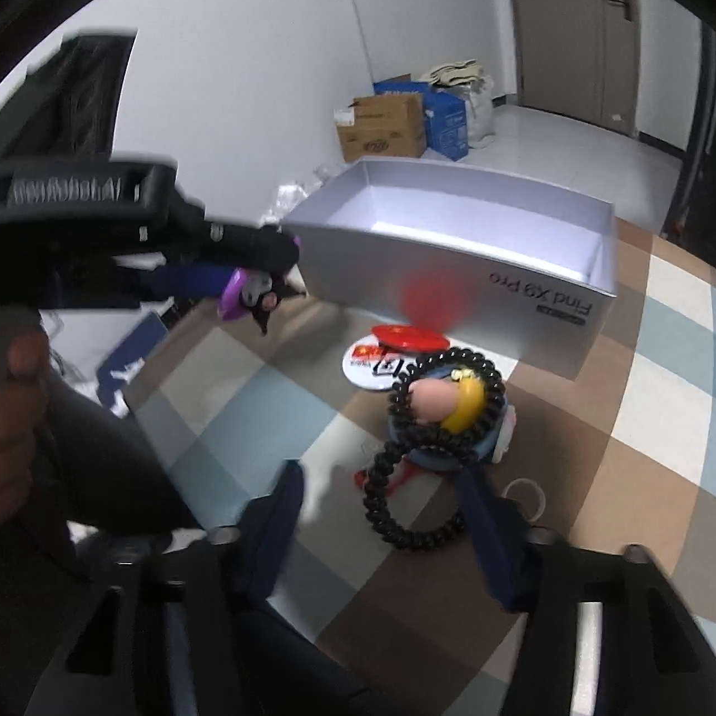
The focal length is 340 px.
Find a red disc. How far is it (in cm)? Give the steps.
Position in the image: (407, 338)
Opposite edges: (375, 336), (448, 341)
Size in the image = √((448 - 375)² + (341 - 336)²) = 73 px
True size ≈ 3.8 cm
Distance = focal length × true size / size in the image = 340 × 3.8 / 73 = 17.7 cm
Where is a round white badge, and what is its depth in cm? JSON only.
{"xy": [369, 366], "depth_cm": 18.0}
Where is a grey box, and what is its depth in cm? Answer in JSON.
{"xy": [502, 263], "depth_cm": 13.3}
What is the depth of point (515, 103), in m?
1.670
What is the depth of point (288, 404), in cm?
18.4
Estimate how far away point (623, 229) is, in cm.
22.9
